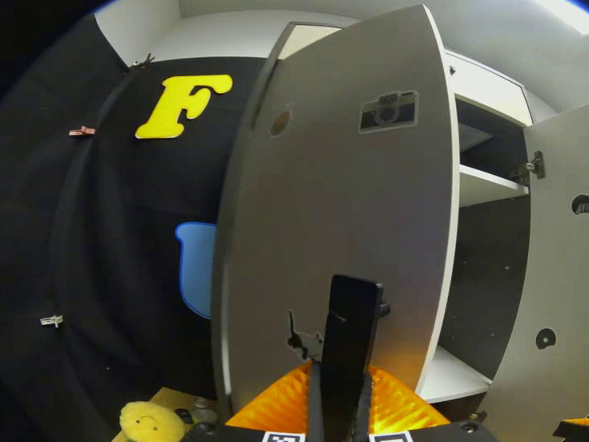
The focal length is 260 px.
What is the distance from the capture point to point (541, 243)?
27.7cm

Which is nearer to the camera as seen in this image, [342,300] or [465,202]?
[342,300]

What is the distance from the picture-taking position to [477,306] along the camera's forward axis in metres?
0.439

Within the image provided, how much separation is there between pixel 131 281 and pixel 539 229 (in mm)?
1028

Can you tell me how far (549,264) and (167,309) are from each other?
36.71 inches

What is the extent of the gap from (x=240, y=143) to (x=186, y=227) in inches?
18.03

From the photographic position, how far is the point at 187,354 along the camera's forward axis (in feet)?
2.166

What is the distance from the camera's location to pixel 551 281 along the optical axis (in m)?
0.237

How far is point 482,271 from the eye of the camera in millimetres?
448

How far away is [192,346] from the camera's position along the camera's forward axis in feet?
2.177

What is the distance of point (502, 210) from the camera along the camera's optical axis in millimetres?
407

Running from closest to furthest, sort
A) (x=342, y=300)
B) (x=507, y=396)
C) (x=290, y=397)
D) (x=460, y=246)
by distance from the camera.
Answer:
(x=290, y=397) < (x=342, y=300) < (x=507, y=396) < (x=460, y=246)

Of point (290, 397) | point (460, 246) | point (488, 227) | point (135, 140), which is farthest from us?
point (135, 140)

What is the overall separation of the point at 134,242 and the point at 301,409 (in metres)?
0.786

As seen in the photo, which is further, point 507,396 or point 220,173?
point 220,173

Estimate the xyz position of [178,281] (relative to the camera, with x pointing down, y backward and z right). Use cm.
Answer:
(19.0, -68.1, -34.8)

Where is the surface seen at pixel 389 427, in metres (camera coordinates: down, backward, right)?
(0.082, -0.057, 0.030)

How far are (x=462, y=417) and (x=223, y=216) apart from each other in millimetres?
675

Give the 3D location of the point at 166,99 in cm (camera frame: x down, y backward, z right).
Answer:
(-49.6, -74.0, -47.1)

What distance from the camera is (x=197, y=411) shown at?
1.291ft

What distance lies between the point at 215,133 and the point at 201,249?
15.71 inches

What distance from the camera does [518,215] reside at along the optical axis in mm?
351

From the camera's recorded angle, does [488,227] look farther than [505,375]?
Yes
